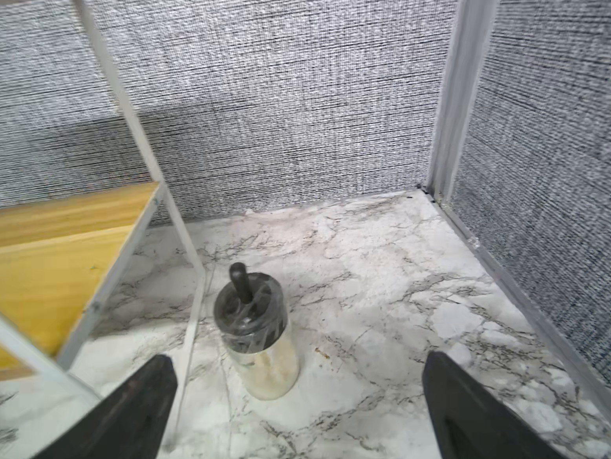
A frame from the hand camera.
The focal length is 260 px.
Between point <364, 190> and point <329, 224>, the one more in the foreground is point <329, 224>.
Between point <77, 345> and point <245, 196>, the one more in the foreground is point <77, 345>.
Between point <316, 165> and point <268, 101>, the one more in the foreground is point <268, 101>.
Between point <364, 190> and point <77, 345>, the distance is fifty centimetres.
Point <106, 270> is at a depth of twenty centimetres.
